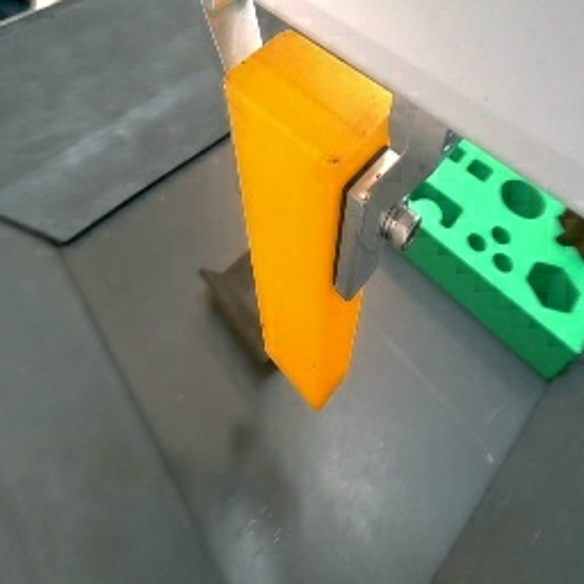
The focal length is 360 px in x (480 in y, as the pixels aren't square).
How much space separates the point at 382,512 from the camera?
1.087ft

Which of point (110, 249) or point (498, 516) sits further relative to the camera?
point (110, 249)

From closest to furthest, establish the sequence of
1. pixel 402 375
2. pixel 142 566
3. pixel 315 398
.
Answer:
pixel 315 398 < pixel 142 566 < pixel 402 375

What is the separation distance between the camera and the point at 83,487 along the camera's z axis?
0.931 feet

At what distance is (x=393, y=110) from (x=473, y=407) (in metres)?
0.35

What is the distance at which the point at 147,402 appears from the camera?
38.1cm

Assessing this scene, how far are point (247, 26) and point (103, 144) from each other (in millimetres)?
448

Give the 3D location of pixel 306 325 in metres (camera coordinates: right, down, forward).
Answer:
(0.010, 0.012, 0.166)

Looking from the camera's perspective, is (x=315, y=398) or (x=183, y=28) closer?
(x=315, y=398)

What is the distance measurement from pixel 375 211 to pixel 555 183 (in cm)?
5.1

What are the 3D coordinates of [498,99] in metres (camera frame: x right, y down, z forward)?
(0.038, -0.026, 0.064)

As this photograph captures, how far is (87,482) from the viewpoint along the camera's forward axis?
0.29 meters

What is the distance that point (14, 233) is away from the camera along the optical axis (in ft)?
1.44

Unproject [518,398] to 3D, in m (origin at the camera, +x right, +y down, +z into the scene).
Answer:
(0.251, 0.086, 0.378)

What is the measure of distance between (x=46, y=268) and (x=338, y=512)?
1.302 feet

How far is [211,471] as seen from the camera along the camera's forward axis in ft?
1.15

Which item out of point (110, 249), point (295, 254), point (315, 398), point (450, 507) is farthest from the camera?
point (110, 249)

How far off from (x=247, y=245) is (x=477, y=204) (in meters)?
0.29

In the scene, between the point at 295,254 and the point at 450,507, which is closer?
the point at 295,254

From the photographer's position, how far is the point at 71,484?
28.0 centimetres

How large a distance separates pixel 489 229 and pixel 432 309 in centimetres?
9.6

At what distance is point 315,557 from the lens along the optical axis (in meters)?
0.32

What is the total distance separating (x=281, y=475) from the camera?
1.137 ft
